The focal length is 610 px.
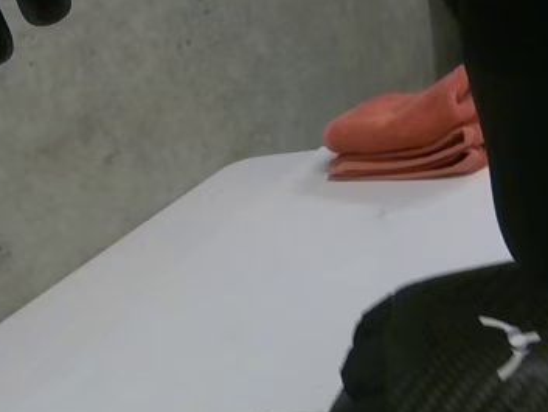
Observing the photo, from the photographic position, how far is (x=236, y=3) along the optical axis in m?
1.06

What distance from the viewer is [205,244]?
0.71 meters

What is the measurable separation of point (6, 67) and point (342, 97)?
0.78 m

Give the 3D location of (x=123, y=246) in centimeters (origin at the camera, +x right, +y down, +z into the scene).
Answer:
(-20.2, 5.4, 80.4)

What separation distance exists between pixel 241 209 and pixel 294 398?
405 mm

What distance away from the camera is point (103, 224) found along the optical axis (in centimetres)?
82.5

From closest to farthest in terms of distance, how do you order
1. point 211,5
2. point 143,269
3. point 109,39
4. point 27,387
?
point 27,387, point 143,269, point 109,39, point 211,5

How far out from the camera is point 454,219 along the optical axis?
0.57 metres

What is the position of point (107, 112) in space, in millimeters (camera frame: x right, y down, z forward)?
(-233, -131, 837)

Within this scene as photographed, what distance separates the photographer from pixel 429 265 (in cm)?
51.1

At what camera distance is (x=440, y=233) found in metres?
0.55

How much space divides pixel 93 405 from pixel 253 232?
286mm

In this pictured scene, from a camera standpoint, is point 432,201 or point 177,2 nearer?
point 432,201

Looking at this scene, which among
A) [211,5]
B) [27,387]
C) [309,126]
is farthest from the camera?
[309,126]

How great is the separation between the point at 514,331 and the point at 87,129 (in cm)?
71.3

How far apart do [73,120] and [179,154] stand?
19.5 cm

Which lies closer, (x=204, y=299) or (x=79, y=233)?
(x=204, y=299)

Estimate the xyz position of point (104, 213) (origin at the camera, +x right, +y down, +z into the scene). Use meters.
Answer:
(-0.235, 0.011, 0.828)

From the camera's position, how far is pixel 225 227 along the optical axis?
29.21 inches

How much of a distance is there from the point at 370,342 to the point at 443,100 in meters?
0.47

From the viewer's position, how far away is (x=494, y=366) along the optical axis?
0.18 meters

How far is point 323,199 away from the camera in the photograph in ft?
2.36

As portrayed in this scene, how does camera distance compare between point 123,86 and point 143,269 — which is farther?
point 123,86
